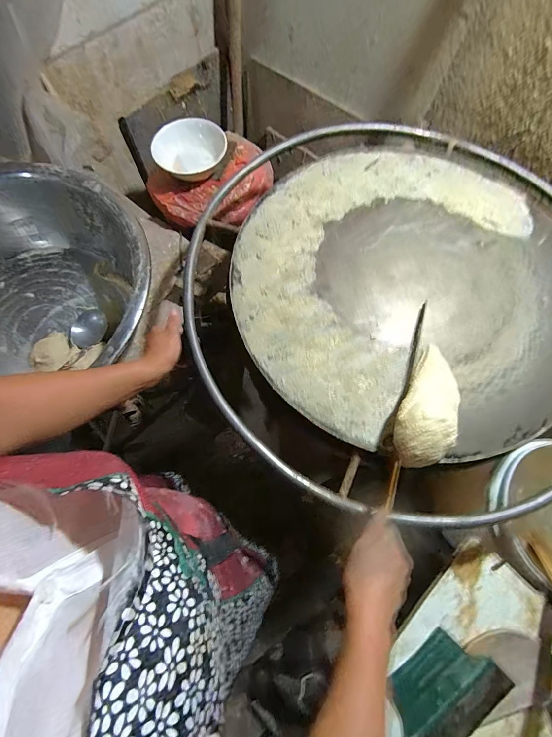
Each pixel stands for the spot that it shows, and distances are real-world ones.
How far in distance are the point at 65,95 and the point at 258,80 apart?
55.9cm

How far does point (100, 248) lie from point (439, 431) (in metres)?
0.860

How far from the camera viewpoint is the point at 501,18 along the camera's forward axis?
64.2cm

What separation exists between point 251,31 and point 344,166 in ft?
2.361

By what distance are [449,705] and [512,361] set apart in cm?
55.0

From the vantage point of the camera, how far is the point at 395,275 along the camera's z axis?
588 mm

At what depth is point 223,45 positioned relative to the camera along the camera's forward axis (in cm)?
105.8

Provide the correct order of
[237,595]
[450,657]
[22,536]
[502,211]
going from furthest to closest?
[502,211], [450,657], [237,595], [22,536]

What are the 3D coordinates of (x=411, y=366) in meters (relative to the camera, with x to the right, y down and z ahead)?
(0.217, -0.003, 0.525)

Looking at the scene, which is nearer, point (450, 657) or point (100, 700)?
point (100, 700)

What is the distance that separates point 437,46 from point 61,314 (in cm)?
107.6

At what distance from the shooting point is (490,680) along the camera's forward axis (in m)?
0.525

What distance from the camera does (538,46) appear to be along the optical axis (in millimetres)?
647

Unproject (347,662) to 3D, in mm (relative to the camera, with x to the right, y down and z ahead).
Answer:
(71, 292, 325)

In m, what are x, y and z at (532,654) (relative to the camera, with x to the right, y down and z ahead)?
(0.425, 0.474, 0.543)

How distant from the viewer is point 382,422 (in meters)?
0.503

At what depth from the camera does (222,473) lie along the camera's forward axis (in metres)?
1.309

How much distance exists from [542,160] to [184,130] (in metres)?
0.866

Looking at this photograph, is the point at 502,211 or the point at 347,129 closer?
the point at 502,211

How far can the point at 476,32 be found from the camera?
2.189 feet

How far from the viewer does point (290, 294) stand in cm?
57.7

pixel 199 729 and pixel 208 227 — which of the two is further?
pixel 208 227

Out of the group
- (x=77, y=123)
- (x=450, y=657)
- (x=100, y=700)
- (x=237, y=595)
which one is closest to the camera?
(x=100, y=700)
